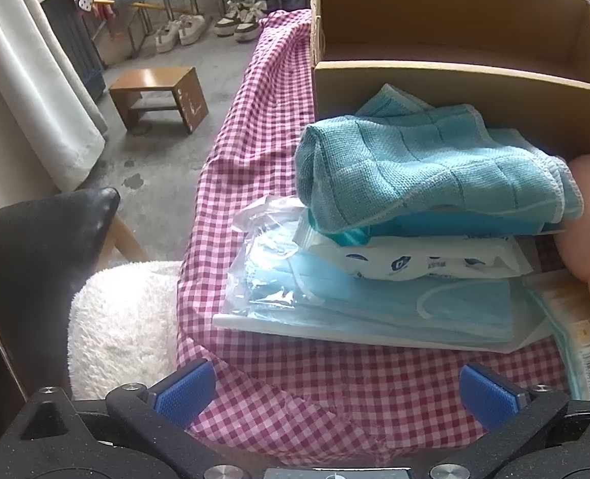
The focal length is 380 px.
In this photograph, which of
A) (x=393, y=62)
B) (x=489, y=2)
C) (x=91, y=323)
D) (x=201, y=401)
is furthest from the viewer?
(x=489, y=2)

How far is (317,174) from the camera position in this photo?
177mm

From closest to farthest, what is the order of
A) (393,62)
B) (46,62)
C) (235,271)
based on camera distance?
1. (393,62)
2. (235,271)
3. (46,62)

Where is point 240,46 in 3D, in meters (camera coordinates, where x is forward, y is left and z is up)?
(1.468, 0.245, 0.821)

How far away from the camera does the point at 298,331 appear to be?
213 mm

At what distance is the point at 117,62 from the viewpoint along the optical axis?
5.249ft

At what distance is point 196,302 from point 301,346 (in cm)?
7.6

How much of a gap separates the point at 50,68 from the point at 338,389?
3.673 feet

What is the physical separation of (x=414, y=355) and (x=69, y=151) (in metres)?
1.063

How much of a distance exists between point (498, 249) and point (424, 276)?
47 mm

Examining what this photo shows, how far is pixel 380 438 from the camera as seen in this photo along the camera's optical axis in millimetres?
195

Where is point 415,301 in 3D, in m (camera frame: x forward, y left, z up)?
(0.212, -0.070, -0.035)

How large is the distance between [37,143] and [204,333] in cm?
95.9

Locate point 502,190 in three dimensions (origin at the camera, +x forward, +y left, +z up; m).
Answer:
(0.158, -0.095, 0.025)

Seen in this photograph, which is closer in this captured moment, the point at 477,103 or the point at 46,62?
the point at 477,103

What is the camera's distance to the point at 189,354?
0.231 meters

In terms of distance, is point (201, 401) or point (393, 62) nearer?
point (201, 401)

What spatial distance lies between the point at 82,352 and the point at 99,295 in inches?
1.99

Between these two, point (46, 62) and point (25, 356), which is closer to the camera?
point (25, 356)

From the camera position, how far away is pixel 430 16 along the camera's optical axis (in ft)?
1.295

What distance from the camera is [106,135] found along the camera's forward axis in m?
1.224

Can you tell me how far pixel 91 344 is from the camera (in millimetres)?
270

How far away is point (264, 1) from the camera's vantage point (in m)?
1.474
